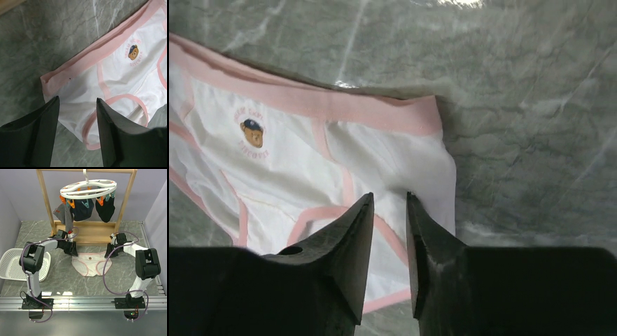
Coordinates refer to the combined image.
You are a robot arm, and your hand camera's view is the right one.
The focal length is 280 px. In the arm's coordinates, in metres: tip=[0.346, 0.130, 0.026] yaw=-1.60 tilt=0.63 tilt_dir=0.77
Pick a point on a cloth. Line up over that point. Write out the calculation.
Cloth: at (310, 162)
Going straight down, the gripper lands at: (396, 192)
Error right in the picture ≈ -0.068 m
Error up in the picture ≈ 0.004 m
Picture right, in the arm's axes = (cos(yaw), sin(yaw)) = (cos(-1.60), sin(-1.60)) = (-0.029, -1.000)
Picture up, in the arm's axes = (-sin(yaw), cos(yaw)) = (1.000, -0.029)
Move = error right * picture right + error up * picture up = -0.068 * (-0.029, -1.000) + 0.004 * (1.000, -0.029) = (0.006, 0.068) m
Goal = tip + move = (0.346, 0.130) + (0.006, 0.068) = (0.352, 0.198) m
Length of the move = sqrt(0.006^2 + 0.068^2) = 0.068 m
Lined up before the move (within 0.02 m)? 0.068 >= 0.02, so no
